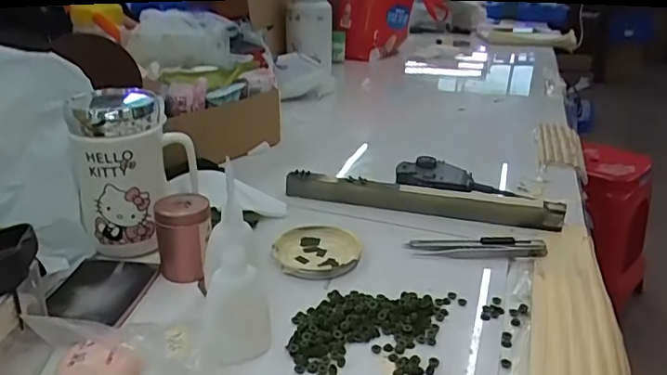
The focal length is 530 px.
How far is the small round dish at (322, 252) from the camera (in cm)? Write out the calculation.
Edge pixels: (271, 251), (362, 251)
Actual size across the view ≈ 8.3 cm
Size in the image = 362 - 271 = 91 px
Depth = focal length · actual size / size in the image = 530 · 8.3 / 91 = 48.3 cm
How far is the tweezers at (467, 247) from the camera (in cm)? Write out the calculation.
Edge pixels: (406, 246), (546, 246)
Actual size across the view ≈ 13.4 cm
Size in the image = 546 - 406 = 140 px
Depth = focal length · actual size / size in the image = 530 · 13.4 / 140 = 50.7 cm
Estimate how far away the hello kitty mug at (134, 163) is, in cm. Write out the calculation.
Edge pixels: (130, 88), (130, 258)
Actual size across the view ≈ 15.2 cm
Size in the image = 258 - 88 = 170 px
Depth = focal length · actual size / size in the image = 530 · 15.2 / 170 = 47.4 cm
